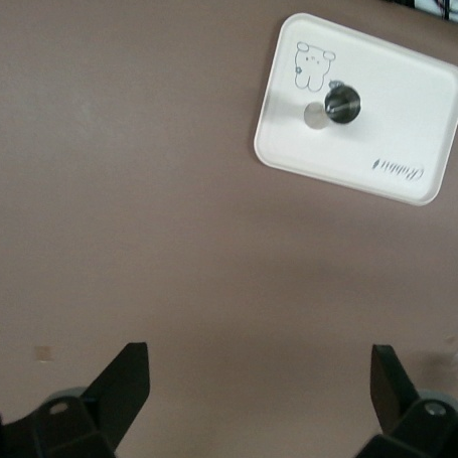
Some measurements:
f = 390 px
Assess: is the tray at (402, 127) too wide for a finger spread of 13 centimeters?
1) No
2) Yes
2
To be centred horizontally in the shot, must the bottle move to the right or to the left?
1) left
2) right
1
